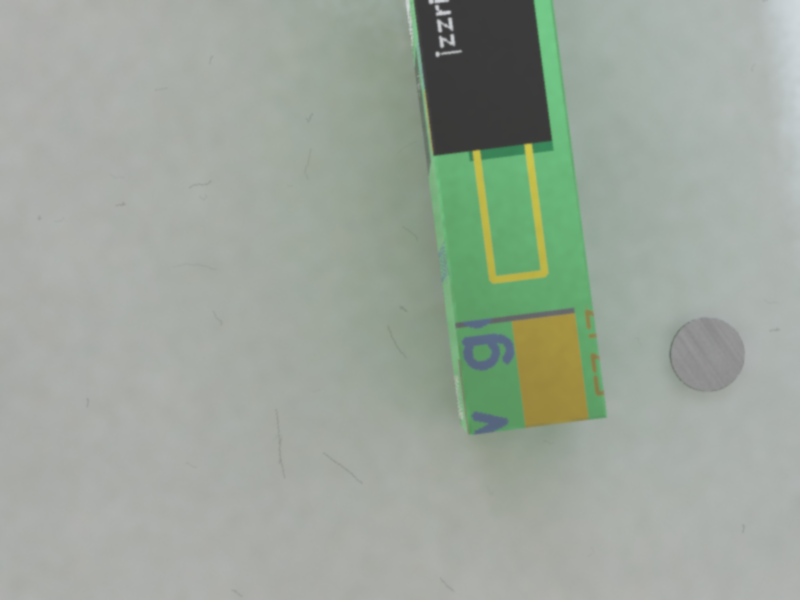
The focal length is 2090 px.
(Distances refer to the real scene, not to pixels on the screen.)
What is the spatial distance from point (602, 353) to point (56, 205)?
0.564ft

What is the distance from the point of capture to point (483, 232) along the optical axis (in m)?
0.552

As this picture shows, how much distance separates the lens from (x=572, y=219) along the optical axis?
552 mm

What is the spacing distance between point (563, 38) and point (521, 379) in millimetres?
133

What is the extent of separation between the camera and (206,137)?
63.6cm

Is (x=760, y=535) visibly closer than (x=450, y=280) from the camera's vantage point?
No

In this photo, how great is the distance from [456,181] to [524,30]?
44 millimetres

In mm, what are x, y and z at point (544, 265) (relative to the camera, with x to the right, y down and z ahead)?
(38, -9, 552)

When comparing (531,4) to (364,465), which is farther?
(364,465)

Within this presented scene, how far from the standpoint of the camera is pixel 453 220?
1.812 ft

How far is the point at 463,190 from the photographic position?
21.76 inches

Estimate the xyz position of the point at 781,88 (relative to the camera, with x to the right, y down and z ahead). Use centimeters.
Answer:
(11.6, -6.4, 63.7)

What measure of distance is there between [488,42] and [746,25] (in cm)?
11.8

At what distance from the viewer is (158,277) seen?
635 mm

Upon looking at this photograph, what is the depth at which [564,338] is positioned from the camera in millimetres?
552

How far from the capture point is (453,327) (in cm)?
57.1

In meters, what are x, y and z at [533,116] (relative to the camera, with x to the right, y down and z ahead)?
(0.035, -0.049, 0.553)

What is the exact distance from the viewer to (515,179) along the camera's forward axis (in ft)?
1.813

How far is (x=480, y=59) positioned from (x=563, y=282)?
0.063 meters

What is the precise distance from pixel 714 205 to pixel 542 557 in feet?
0.390
